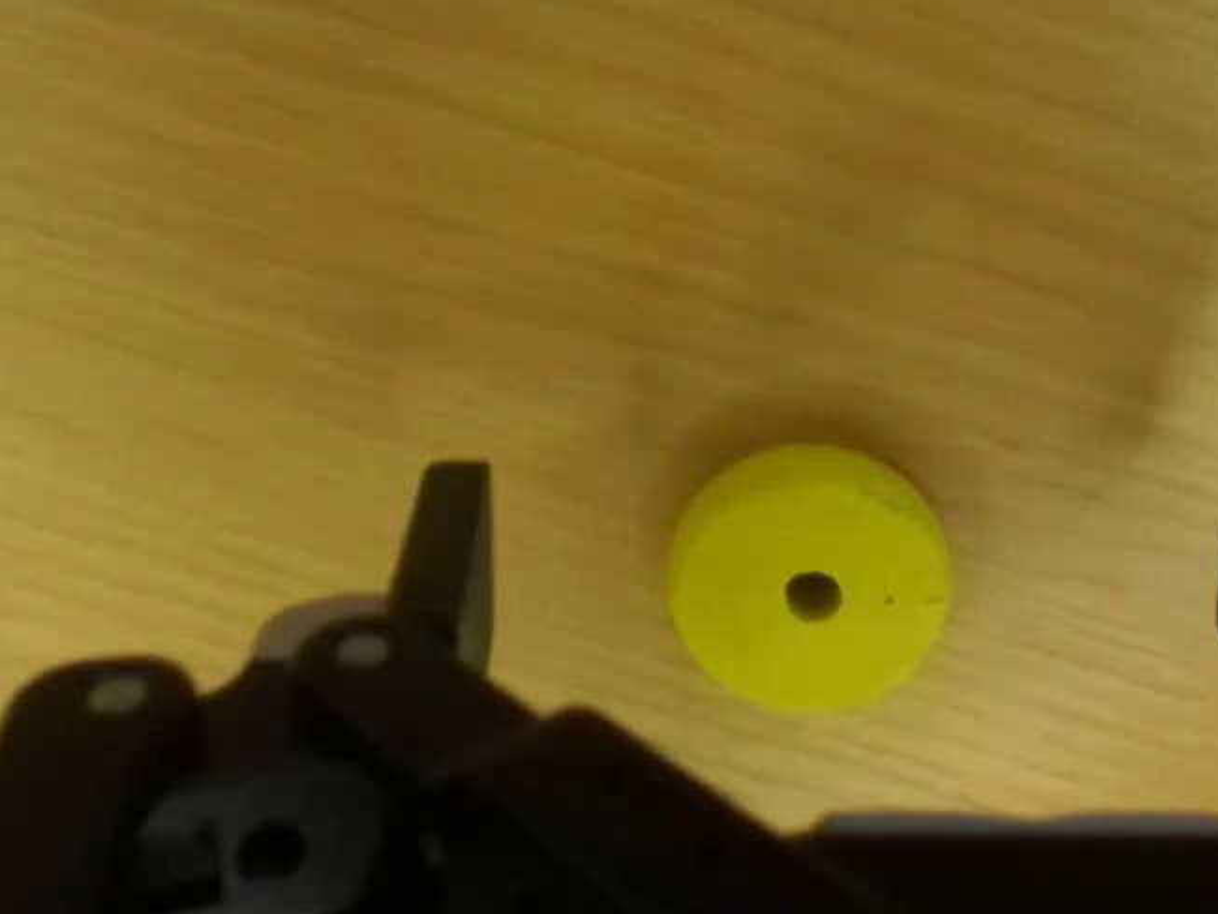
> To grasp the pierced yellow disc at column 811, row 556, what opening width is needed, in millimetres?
About 36 mm.
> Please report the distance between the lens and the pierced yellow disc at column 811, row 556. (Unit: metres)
About 0.177 m.
